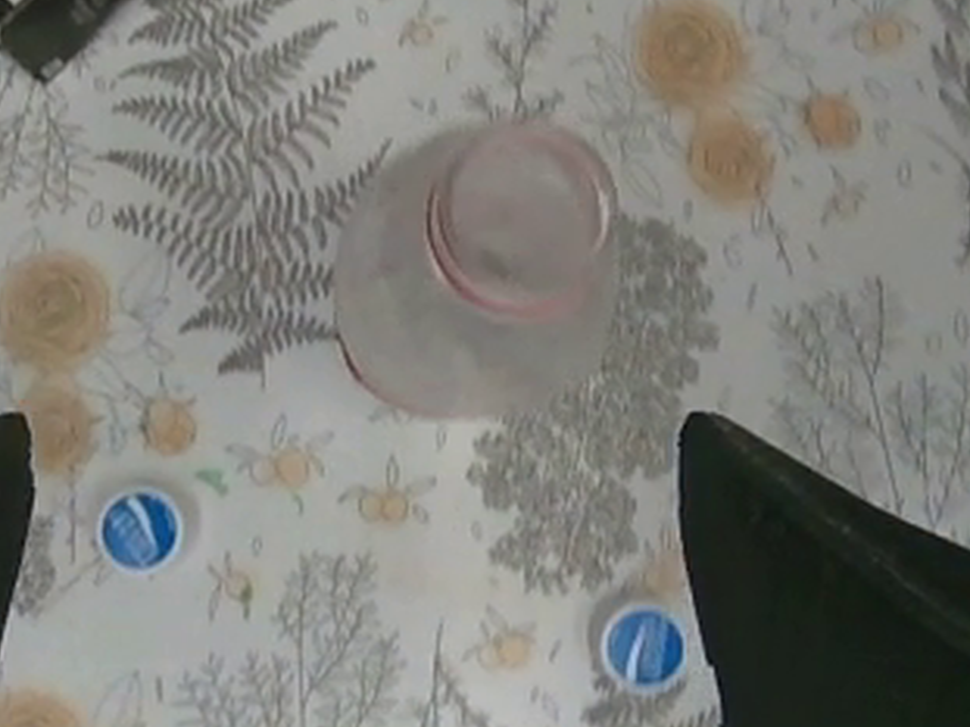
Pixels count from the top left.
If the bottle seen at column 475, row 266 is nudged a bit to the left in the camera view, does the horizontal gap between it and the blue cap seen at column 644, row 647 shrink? No.
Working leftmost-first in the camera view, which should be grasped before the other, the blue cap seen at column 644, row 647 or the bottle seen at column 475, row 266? The bottle.
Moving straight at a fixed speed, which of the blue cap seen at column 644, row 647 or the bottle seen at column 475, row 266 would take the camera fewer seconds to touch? The bottle.
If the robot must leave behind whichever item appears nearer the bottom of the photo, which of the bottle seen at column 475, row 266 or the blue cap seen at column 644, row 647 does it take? The bottle.
